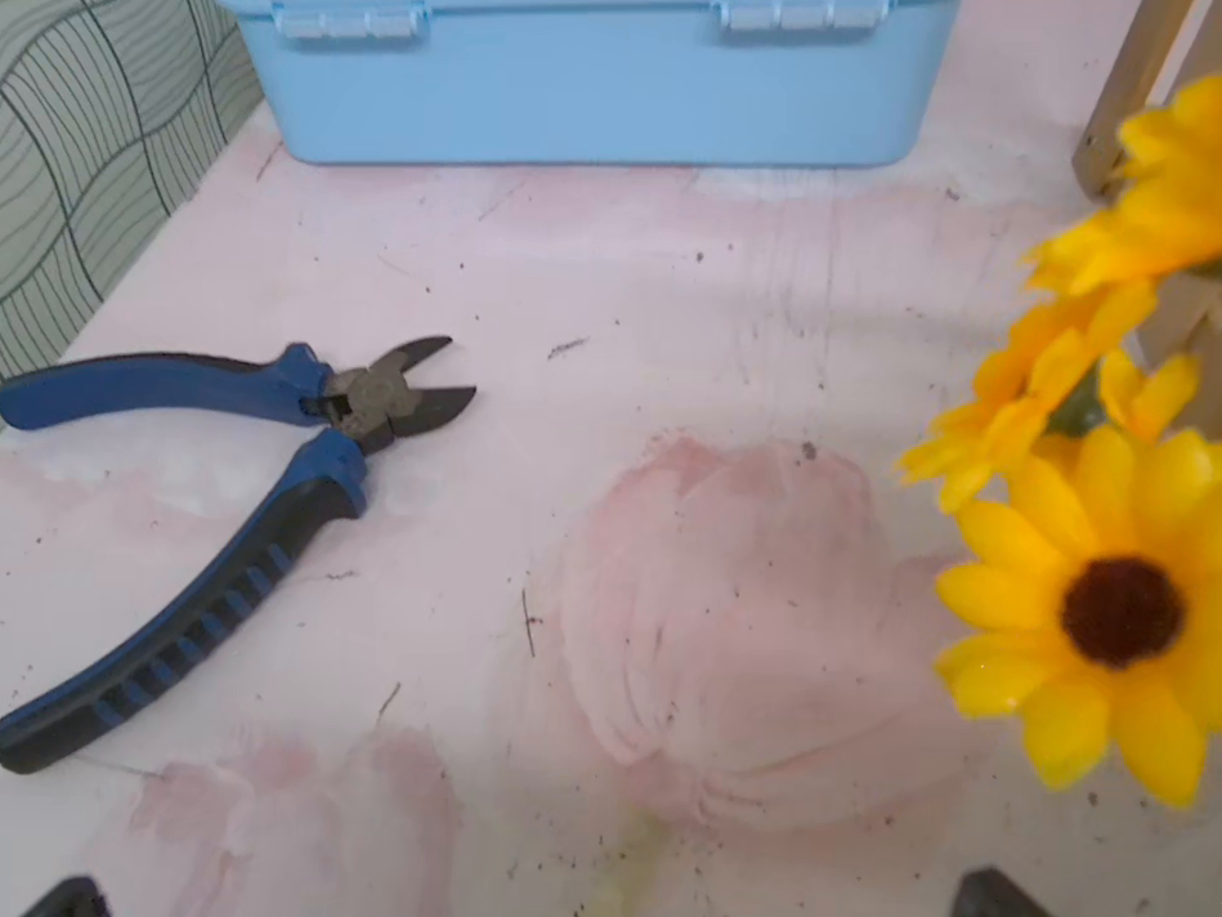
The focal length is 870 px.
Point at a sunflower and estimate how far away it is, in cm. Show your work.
Position in the image: (1127, 602)
Opposite edges: (1116, 743), (1160, 444)
Size in pixels = √((1160 − 1116)² + (743 − 444)²) = 302 px
Actual size ≈ 3.0 cm
Depth = focal length × actual size / size in pixels = 870 × 3.0 / 302 = 8.6 cm
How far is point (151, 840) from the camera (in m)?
0.199
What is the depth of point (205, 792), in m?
0.205
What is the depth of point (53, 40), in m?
0.341
